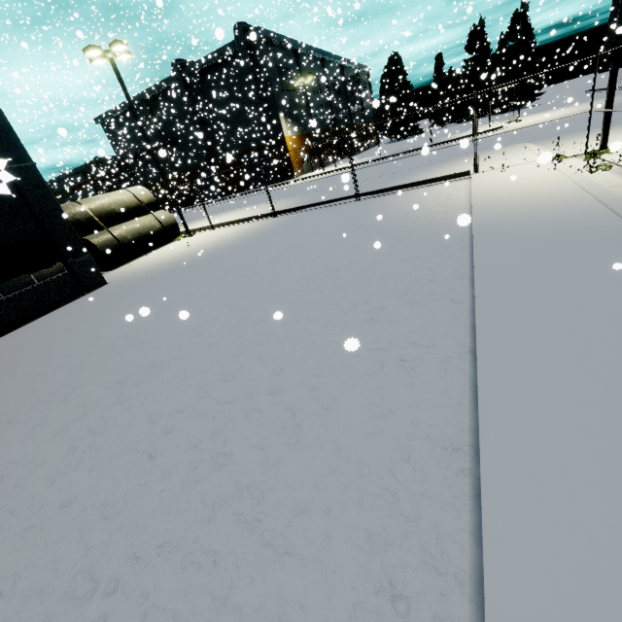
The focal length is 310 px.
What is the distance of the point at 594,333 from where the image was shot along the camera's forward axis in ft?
11.5

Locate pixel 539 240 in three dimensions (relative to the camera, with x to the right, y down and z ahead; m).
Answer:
(4.38, -1.35, 5.95)

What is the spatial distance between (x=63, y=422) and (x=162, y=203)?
56.3m

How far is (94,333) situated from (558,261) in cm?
1060

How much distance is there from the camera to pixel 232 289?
873 cm

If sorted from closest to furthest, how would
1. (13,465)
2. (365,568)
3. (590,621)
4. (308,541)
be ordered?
(590,621) → (365,568) → (308,541) → (13,465)

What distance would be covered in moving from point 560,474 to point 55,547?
4.63 m

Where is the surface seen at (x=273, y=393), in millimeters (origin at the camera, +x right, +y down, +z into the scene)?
(-518, 1138, 4309)

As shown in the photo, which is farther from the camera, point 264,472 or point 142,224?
point 142,224

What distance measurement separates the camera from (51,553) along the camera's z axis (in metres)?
3.06

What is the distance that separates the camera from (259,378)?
468cm

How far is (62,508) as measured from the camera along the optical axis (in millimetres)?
3512

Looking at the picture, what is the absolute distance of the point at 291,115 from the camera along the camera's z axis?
41375 mm

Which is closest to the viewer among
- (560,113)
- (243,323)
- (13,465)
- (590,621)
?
(590,621)

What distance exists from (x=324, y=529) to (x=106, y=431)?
144 inches

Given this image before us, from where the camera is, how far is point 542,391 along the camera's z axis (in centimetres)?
303

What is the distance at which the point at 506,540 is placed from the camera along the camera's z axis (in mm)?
2092

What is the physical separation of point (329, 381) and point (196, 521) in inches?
83.1

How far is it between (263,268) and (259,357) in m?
4.93

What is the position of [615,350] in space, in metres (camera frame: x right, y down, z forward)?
(3.16, 0.41, 3.23)

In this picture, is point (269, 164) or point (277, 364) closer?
point (277, 364)

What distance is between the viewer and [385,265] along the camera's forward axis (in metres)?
7.26

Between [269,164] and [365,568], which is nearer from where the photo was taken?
[365,568]
